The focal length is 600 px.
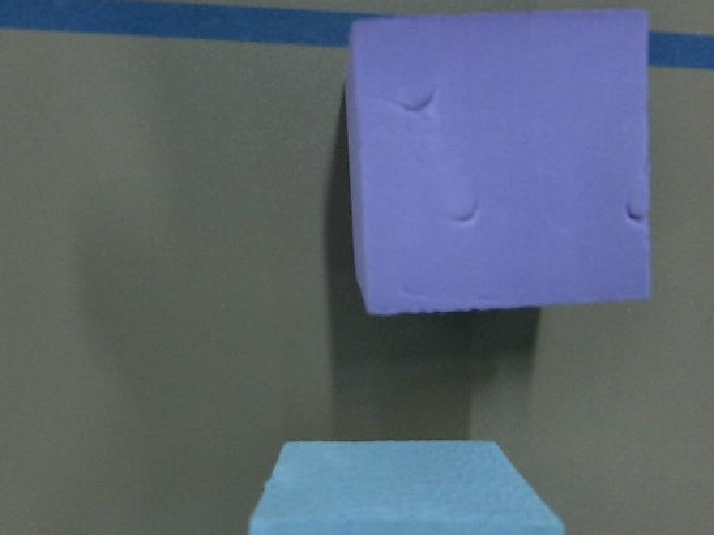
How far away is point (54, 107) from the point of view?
172 millimetres

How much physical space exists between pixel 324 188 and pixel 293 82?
3.2 cm

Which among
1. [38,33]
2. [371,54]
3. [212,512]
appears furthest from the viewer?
[212,512]

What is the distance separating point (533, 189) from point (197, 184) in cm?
9.9

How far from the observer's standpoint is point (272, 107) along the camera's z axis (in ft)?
0.576

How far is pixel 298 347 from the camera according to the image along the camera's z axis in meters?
0.185

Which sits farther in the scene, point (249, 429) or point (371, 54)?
point (249, 429)

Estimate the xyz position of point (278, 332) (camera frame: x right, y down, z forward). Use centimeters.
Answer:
(-2.4, 2.0, 18.4)

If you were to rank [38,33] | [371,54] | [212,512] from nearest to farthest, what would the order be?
1. [371,54]
2. [38,33]
3. [212,512]

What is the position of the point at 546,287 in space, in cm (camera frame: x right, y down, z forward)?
(3.9, 0.4, 12.5)

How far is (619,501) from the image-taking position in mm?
198

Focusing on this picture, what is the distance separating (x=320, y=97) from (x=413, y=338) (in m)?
0.078

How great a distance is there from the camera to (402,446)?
0.149 meters

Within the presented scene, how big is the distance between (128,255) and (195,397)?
0.048 metres

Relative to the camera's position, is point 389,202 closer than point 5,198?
Yes

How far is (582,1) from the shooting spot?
0.178m

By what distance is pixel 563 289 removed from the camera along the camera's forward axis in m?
0.126

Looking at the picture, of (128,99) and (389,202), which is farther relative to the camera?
(128,99)

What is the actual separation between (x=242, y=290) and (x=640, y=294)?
0.109 m

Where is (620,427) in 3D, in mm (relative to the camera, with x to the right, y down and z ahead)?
(85, 51, 195)

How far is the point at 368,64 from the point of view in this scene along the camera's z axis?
4.69 inches

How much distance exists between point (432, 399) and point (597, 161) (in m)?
0.095

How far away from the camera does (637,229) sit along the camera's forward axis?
0.410 ft
